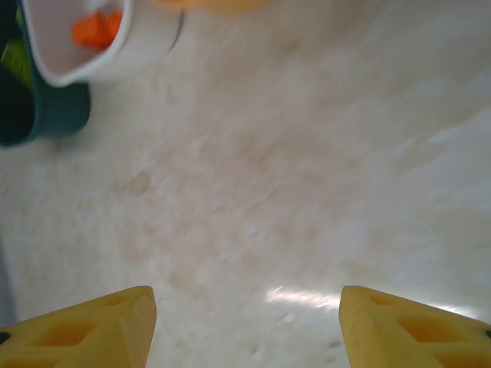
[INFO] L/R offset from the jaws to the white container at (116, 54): Left 10.2 cm
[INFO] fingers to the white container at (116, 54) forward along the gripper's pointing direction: 19.1 cm
